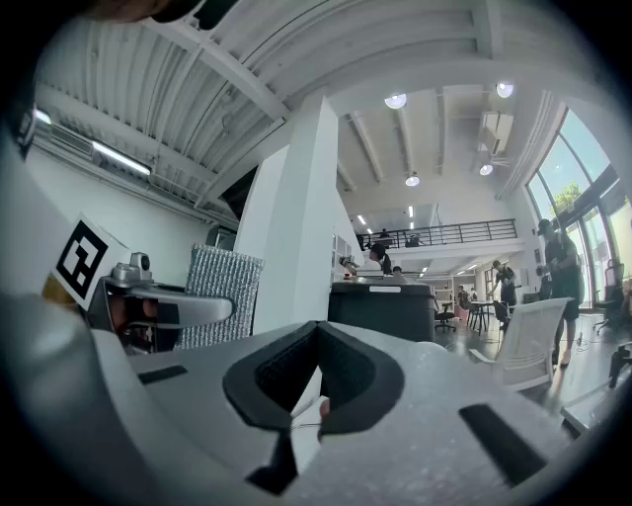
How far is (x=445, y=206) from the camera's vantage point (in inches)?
181.98

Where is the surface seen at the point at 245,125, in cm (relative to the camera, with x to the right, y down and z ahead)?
(-87.1, -143.5, 134.4)

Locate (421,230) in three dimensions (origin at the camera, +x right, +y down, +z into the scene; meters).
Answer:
(4.150, -0.678, 5.380)

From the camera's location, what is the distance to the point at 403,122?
3.167 metres

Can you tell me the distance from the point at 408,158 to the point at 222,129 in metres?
5.610

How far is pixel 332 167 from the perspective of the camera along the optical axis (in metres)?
0.833

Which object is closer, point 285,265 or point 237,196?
point 285,265

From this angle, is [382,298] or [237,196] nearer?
[382,298]

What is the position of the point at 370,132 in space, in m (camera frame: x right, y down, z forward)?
(1.570, -3.517, 3.776)

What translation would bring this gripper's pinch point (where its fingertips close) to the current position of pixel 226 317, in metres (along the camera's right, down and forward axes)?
(-0.090, 0.021, 0.026)

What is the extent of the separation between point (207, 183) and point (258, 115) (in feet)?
5.015

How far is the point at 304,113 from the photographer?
2.984 feet

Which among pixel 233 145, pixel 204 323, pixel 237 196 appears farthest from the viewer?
pixel 237 196

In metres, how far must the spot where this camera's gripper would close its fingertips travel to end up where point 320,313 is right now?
0.547

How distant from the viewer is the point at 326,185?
746 mm

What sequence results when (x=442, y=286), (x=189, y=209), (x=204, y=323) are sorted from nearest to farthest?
(x=204, y=323) → (x=189, y=209) → (x=442, y=286)

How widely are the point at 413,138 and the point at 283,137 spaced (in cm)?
469.4

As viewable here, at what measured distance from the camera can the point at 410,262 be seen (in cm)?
539.1

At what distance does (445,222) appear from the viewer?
463.4 cm

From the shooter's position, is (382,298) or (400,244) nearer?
(382,298)

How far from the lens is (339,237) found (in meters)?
2.646

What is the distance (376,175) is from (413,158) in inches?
60.59

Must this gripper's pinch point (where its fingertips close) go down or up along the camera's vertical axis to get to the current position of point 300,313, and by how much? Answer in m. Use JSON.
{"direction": "down", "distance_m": 0.181}

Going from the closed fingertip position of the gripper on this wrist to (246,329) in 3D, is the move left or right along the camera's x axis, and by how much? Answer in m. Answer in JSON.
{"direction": "left", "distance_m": 0.077}

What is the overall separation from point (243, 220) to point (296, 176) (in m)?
1.002

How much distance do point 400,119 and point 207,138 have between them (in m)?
4.663

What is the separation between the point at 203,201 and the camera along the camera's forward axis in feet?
8.319
